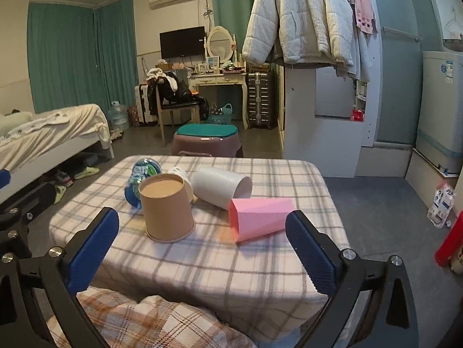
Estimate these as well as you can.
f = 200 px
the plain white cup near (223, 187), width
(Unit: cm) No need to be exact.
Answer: about 7 cm
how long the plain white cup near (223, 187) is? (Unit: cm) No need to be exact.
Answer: about 12 cm
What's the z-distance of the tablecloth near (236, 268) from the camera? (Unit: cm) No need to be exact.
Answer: about 24 cm
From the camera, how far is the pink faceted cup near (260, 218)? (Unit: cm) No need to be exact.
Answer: about 27 cm
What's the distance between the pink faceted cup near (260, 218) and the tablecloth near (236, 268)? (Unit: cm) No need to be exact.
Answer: about 8 cm
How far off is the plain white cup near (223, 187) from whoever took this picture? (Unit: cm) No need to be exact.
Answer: about 34 cm
